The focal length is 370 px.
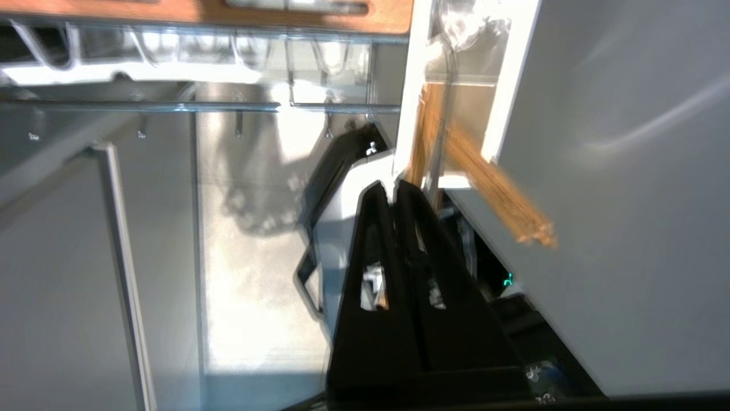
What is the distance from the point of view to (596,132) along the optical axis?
0.232 m

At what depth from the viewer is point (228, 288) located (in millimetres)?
1051

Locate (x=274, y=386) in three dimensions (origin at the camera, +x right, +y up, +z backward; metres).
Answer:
(-0.316, -0.618, -1.300)

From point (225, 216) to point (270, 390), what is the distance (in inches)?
28.59

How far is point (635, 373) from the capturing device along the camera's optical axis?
0.650 ft

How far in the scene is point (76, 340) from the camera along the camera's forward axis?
379 millimetres

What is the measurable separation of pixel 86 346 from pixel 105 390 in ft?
0.247

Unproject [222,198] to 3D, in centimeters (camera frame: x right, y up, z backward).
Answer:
(-35.1, 3.3, -91.2)

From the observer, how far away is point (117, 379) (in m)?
0.465

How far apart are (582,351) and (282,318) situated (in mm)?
1013

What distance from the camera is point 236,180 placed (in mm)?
899

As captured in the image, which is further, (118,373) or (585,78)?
(118,373)

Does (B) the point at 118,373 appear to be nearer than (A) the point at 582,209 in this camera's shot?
No

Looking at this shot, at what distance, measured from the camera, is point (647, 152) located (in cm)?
19.9

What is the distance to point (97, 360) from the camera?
1.376ft

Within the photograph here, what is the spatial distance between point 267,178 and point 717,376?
863 millimetres

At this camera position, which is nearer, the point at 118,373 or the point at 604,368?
the point at 604,368

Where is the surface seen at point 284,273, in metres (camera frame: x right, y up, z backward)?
(-0.226, -0.174, -1.049)

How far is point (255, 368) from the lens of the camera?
1.237 m

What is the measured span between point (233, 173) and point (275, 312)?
1.518 ft

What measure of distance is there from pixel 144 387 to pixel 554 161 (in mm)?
626
